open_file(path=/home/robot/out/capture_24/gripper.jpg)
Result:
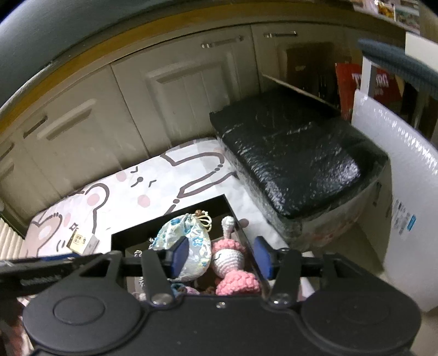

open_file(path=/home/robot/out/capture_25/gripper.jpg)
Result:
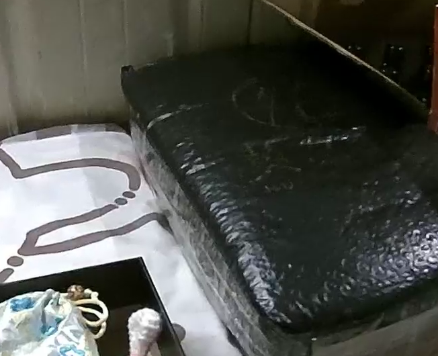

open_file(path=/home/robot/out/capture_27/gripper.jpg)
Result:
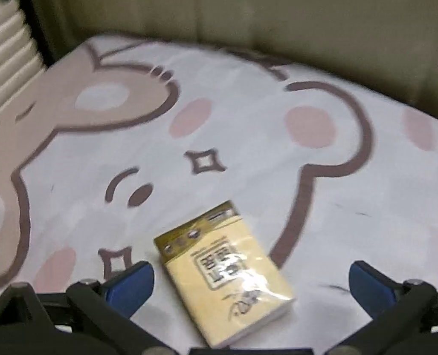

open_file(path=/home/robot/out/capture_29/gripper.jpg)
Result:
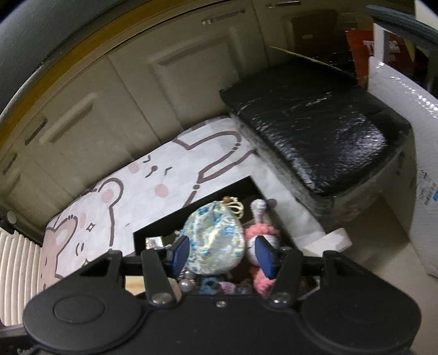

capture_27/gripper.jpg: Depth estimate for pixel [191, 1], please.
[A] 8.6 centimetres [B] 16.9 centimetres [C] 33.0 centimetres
C
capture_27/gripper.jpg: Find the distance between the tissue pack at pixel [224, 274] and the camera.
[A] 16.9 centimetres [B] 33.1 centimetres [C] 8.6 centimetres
A
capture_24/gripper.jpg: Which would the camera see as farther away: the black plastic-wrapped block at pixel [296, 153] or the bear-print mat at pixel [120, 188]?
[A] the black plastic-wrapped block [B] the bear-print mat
B
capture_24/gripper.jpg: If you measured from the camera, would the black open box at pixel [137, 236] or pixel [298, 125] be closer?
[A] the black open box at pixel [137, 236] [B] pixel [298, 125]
A
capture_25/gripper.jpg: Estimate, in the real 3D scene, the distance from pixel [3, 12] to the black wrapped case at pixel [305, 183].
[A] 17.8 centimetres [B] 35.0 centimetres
B
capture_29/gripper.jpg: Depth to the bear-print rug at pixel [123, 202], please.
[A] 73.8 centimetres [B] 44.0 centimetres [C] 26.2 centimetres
B
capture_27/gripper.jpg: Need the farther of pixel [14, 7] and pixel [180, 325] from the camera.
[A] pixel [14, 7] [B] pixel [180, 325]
A
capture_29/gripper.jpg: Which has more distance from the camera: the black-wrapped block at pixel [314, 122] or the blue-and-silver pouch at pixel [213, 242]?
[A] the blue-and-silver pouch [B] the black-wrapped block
B
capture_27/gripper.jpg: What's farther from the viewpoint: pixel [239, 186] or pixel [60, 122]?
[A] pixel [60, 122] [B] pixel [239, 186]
A
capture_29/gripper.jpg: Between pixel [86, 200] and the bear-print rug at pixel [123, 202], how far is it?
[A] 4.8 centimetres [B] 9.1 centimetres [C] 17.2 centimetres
C
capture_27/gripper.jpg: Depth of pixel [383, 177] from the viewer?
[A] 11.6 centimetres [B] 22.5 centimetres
B
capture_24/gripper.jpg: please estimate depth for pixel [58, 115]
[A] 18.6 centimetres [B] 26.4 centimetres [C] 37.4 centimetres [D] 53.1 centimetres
C
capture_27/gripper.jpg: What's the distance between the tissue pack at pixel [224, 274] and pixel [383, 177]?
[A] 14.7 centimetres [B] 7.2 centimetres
A
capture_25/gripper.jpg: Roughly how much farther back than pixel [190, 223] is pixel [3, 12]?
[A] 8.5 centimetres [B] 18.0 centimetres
A
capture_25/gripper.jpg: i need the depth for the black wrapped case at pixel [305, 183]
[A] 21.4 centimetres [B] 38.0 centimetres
B
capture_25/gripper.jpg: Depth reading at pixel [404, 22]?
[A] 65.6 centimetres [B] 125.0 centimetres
A
